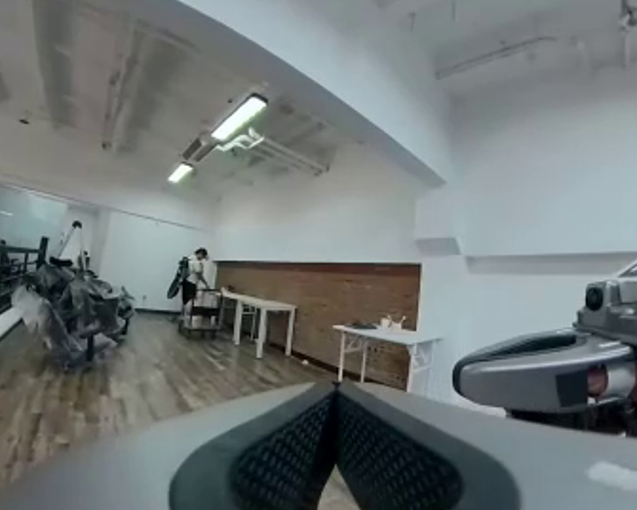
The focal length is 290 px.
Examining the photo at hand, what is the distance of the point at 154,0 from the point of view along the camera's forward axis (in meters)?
0.863

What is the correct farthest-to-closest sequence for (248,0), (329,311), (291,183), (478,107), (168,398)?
1. (291,183)
2. (329,311)
3. (478,107)
4. (168,398)
5. (248,0)

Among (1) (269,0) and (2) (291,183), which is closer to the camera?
(1) (269,0)

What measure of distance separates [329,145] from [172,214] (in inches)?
145.61

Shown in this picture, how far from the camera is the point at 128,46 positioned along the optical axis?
237.1 centimetres

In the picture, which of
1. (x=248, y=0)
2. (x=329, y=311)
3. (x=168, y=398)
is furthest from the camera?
(x=329, y=311)

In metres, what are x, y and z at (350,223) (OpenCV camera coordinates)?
(0.410, -0.401, 3.602)

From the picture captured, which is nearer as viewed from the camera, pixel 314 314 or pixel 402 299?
pixel 402 299

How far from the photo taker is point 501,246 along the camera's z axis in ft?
7.014

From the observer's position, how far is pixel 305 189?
4.405m

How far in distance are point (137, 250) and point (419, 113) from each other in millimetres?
5556

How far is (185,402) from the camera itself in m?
2.133

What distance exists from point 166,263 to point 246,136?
3612mm

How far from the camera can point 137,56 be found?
2611 millimetres

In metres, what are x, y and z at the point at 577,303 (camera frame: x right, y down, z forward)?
(1.987, 0.395, 1.726)

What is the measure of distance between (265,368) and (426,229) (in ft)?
8.296

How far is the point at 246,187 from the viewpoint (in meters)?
5.897

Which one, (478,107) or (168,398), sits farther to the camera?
(478,107)

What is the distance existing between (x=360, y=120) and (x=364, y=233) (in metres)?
1.865

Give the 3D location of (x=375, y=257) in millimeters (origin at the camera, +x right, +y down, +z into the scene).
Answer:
(658, 34, 3258)

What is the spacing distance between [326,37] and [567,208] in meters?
2.140

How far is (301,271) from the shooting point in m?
4.304

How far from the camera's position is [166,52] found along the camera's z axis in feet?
8.596
